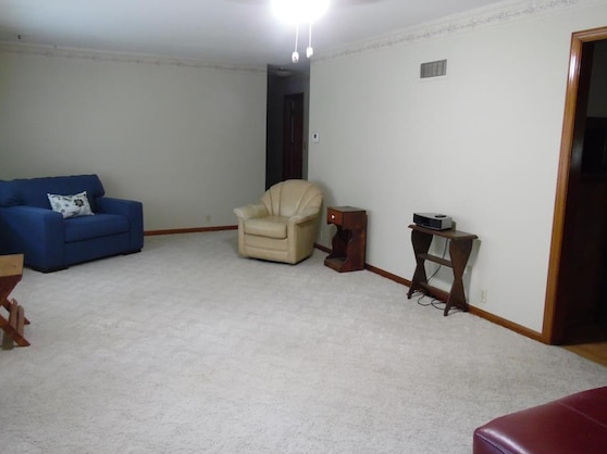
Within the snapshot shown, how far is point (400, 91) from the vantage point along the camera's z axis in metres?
4.50

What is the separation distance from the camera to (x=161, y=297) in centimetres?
409

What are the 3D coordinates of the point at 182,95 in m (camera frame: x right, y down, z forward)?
(-1.63, -1.78, 6.38)

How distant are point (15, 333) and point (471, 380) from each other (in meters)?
2.84

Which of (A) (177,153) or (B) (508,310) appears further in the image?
(A) (177,153)

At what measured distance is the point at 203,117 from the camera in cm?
659

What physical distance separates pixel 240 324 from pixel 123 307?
1011mm

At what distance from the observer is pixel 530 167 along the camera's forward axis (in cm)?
334

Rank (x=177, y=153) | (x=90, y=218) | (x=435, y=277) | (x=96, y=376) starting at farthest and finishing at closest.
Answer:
1. (x=177, y=153)
2. (x=90, y=218)
3. (x=435, y=277)
4. (x=96, y=376)

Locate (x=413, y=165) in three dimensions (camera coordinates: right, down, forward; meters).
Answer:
(1.02, -0.57, 4.41)

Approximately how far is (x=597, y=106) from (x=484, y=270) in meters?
1.45

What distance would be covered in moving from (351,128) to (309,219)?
1112 mm

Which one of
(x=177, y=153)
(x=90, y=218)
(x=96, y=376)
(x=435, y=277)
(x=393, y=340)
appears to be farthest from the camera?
(x=177, y=153)

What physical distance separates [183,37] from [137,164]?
2.06 m

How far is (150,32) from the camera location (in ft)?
15.1

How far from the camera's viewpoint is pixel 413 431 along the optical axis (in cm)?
230

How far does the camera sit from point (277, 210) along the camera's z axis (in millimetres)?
5717

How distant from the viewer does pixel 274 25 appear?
4.22m

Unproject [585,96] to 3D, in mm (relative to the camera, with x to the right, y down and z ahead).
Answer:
(1810, -842, 3061)

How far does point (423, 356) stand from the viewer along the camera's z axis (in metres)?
3.08

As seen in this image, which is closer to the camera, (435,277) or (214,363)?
(214,363)

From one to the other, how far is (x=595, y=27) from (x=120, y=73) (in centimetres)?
515

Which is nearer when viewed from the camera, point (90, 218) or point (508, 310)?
point (508, 310)
